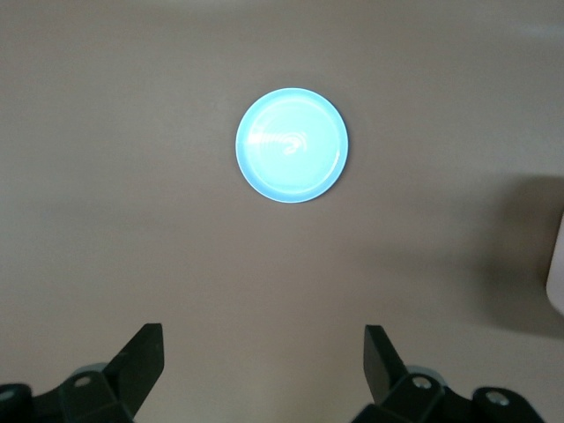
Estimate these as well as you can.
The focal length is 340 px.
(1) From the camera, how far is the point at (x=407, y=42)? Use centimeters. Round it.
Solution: 53 cm or so.
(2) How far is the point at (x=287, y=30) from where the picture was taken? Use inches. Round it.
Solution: 22 in or so.
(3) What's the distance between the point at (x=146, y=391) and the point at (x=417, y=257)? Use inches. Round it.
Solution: Straight line: 20 in.
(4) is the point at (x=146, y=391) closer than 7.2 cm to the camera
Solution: no
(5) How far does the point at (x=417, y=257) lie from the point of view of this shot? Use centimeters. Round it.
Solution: Somewhere near 57 cm.
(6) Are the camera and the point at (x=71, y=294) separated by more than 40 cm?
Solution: yes
